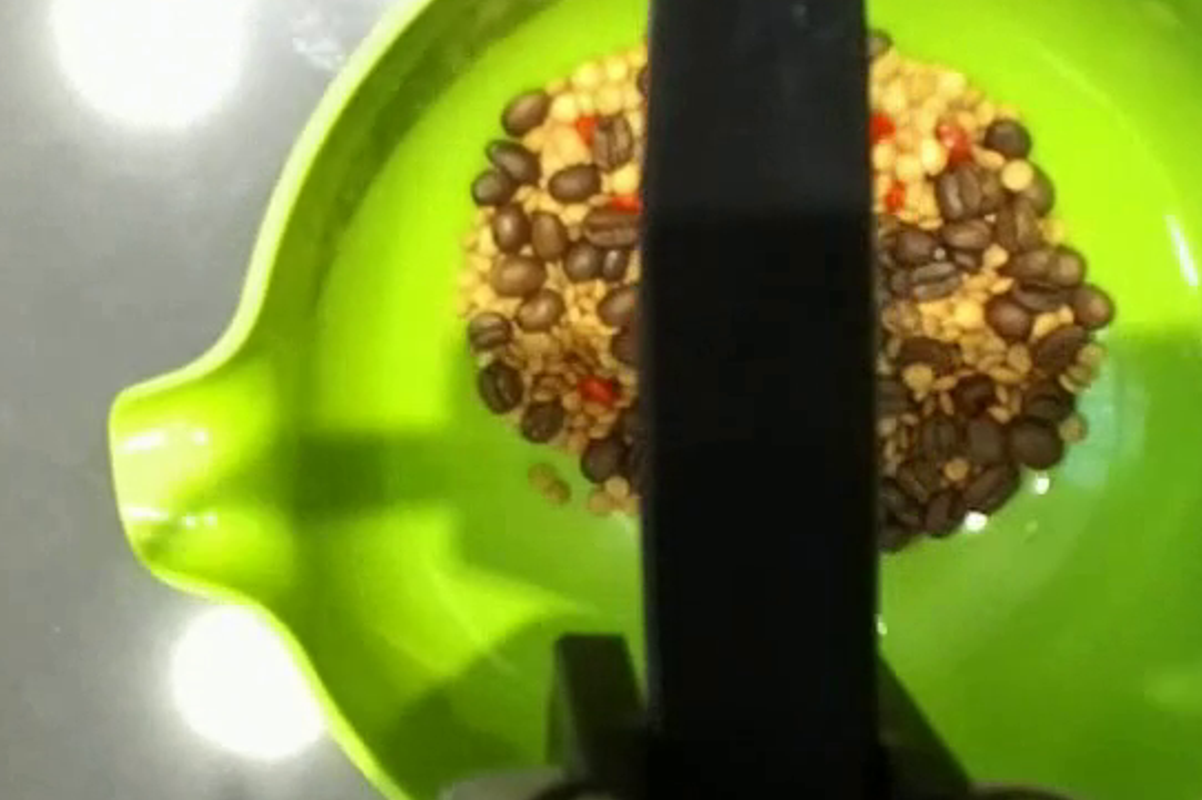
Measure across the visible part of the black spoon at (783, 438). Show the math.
True size ≈ 2.0 cm
Edge pixels: (639, 440), (876, 437)
Apparent size = sqrt((876 - 639)^2 + (440 - 437)^2) = 237 px
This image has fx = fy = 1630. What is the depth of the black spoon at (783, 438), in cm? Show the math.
Distance from the camera = focal length * true size / apparent size = 1630 * 2.0 / 237 = 13.8 cm
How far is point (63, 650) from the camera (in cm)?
37.8
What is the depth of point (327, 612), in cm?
30.8
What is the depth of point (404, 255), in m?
0.31
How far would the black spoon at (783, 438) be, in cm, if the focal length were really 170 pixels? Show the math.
Distance from the camera = focal length * true size / apparent size = 170 * 2.0 / 237 = 1.4 cm
